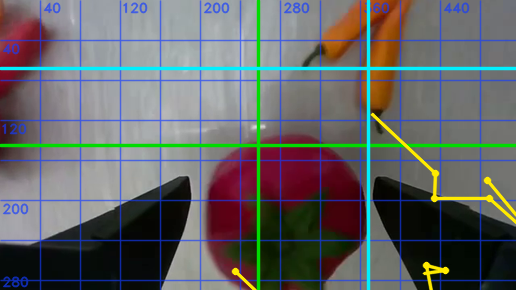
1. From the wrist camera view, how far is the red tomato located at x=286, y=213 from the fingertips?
0.9 in.
